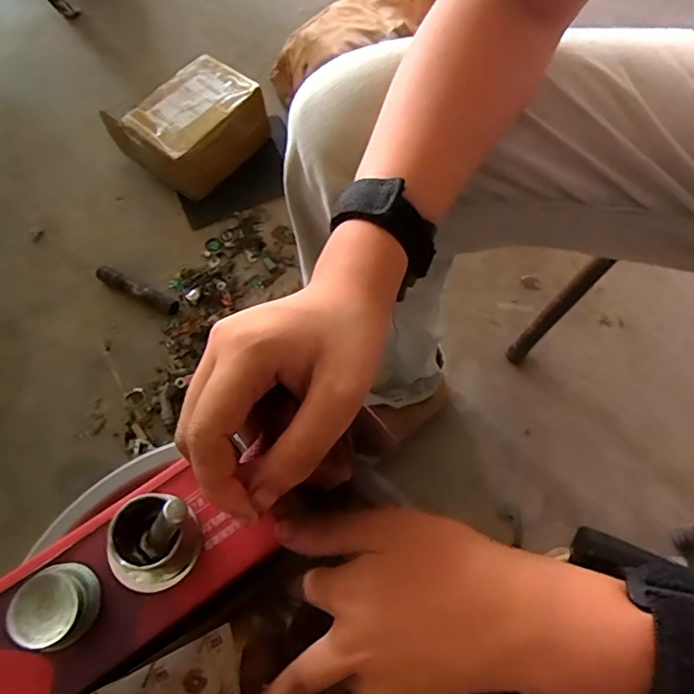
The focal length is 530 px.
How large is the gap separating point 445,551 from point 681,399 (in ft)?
2.221

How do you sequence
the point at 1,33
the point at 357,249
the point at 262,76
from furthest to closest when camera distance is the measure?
the point at 1,33, the point at 262,76, the point at 357,249

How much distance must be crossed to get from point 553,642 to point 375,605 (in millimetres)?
74

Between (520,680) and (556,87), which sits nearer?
(520,680)

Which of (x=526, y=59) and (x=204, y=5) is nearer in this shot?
(x=526, y=59)

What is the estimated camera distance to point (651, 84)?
0.346 m

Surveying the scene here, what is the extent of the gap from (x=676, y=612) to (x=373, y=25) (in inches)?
36.35

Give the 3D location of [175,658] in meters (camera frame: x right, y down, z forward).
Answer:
(-0.082, 0.149, 0.252)

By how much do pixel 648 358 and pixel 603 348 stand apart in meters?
0.067

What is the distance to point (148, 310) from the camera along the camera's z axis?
82.3 cm

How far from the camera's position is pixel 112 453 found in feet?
2.473

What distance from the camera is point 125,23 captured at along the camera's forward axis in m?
1.123

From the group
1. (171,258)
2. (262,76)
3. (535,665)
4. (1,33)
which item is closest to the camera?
(535,665)

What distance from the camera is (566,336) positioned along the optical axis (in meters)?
0.784

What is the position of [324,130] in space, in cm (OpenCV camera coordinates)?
(-1.5, -14.6, 35.5)

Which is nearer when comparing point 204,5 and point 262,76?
point 262,76

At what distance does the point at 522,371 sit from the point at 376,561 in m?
0.583

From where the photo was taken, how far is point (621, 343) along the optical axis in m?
0.784

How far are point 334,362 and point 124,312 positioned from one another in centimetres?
70.0

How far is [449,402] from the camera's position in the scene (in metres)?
0.740

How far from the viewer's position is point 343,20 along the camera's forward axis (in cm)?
86.8

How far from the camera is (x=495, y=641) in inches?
8.34

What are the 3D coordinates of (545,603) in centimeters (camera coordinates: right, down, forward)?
(7.9, 10.2, 20.9)
